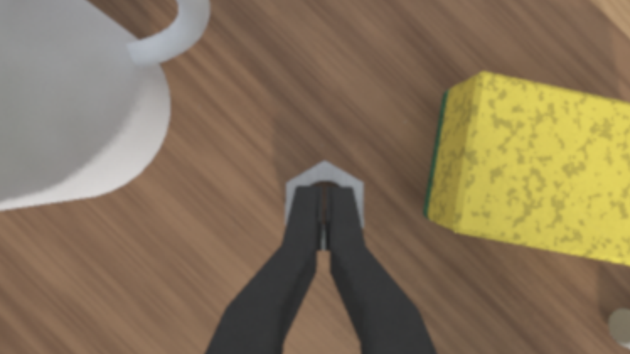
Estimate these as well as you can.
<question>Q: lateral offset of the sponge located at x=568, y=172 from the end effector's fingertips.
[A] left: 9.2 cm
[B] right: 9.2 cm</question>
<answer>B</answer>
<question>Q: lateral offset of the mug located at x=24, y=56 from the end effector's fingertips.
[A] left: 6.6 cm
[B] right: 6.6 cm</question>
<answer>A</answer>
<question>Q: lateral offset of the spot at pixel x=585, y=103 from the end effector's fingertips.
[A] left: 10.0 cm
[B] right: 10.0 cm</question>
<answer>B</answer>
<question>Q: lateral offset of the spot at pixel x=16, y=245 from the end effector's fingertips.
[A] right: 13.4 cm
[B] left: 13.4 cm</question>
<answer>B</answer>
<question>How far forward is the sponge located at x=568, y=172, measured from the fingertips along where the gripper points?</question>
<answer>0.6 cm</answer>
